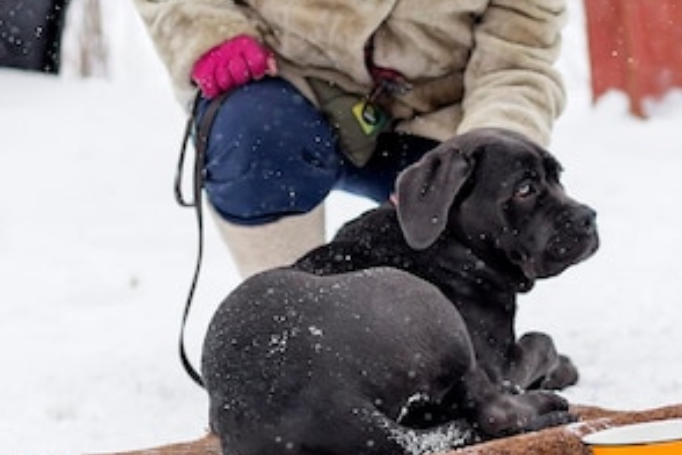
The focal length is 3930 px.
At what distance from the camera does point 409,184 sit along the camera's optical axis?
736 cm

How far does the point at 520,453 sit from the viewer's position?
19.7ft

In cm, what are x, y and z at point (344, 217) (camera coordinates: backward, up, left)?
(-1189, 3, -1)

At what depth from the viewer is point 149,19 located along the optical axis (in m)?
8.63

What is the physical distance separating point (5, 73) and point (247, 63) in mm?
5508

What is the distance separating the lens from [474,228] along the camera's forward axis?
7569 mm

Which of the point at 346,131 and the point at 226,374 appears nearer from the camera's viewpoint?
the point at 226,374

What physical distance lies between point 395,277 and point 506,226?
2.70 feet

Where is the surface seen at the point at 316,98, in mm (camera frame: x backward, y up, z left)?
(-8763, 287, 54)

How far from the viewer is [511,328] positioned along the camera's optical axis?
7829 millimetres

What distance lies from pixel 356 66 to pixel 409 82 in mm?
198

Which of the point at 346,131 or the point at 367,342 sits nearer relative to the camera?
the point at 367,342

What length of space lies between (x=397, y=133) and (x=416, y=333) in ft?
7.72

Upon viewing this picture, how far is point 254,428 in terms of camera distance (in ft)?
21.3

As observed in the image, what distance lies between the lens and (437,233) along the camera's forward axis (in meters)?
7.28

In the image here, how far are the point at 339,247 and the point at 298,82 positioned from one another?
3.79ft

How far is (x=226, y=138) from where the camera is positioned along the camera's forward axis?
8338mm

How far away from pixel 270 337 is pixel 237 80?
1984 mm

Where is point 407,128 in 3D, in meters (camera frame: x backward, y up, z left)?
(-8.88, 0.22, -0.15)

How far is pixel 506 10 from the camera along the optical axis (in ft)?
28.5
